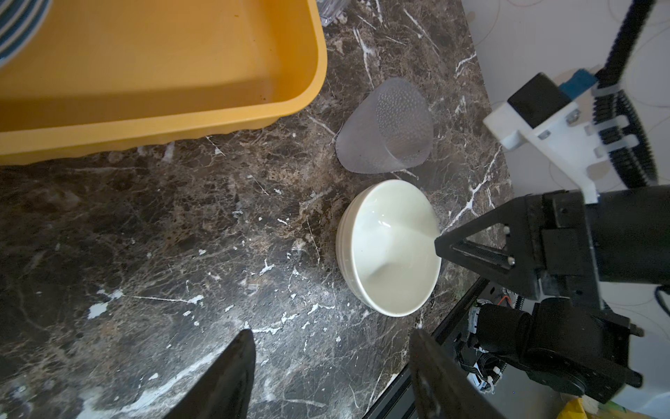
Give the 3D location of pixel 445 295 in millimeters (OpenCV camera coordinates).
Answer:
(163, 116, 339)

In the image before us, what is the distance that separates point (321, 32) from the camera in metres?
0.175

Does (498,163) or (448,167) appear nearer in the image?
(448,167)

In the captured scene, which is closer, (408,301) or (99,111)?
(99,111)

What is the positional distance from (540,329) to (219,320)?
0.347 meters

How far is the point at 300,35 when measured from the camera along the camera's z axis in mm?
185

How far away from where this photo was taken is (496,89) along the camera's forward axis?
490mm

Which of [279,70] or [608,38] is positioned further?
[608,38]

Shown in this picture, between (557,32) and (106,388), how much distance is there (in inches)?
27.89

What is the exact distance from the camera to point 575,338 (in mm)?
246

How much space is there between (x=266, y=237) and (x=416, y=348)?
0.517 ft

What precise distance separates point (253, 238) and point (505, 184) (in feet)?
1.592

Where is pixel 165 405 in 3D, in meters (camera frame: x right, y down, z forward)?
(-0.120, 0.131, 0.169)

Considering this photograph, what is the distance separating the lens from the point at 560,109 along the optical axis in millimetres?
160

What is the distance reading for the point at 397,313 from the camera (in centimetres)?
20.6

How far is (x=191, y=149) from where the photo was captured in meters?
0.189

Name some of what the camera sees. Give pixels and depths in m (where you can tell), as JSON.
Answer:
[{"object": "off-white bowl", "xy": [392, 250], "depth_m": 0.271}, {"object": "frosted cup", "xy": [387, 126]}, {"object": "plastic bin", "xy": [145, 72], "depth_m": 0.175}]

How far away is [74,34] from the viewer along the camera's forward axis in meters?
0.157
